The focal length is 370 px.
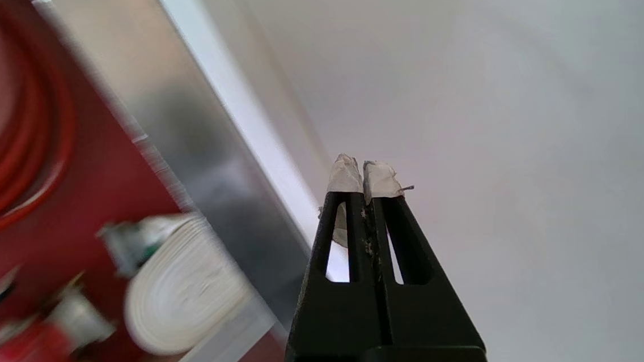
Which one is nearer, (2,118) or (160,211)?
(2,118)

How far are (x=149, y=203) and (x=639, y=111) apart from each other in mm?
764

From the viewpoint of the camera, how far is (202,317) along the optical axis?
675 mm

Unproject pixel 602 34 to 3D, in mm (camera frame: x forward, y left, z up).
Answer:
(269, -212, 111)

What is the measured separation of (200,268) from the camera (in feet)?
2.243

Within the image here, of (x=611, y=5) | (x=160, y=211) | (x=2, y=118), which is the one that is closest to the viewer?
(x=611, y=5)

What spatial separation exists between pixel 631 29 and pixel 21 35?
0.729m

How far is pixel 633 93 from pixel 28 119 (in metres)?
0.735

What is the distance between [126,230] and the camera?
0.640 metres

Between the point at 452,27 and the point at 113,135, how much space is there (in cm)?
64.5

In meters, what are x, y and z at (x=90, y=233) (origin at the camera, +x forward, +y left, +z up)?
(0.686, 0.433, -0.098)

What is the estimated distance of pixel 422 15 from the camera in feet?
1.091

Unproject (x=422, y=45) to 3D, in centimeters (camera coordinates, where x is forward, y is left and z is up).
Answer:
(34.4, -9.4, 12.9)

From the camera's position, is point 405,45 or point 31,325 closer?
point 405,45

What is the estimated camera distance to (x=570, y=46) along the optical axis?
0.285m

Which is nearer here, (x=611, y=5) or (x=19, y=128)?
(x=611, y=5)

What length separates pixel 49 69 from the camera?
1.894ft

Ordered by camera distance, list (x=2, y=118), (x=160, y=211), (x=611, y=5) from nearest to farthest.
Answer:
(x=611, y=5)
(x=2, y=118)
(x=160, y=211)

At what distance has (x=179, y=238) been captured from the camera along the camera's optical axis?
666mm

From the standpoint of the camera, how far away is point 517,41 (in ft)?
1.002

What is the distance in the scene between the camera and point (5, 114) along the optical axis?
0.518 metres

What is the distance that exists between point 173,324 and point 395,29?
60.2cm
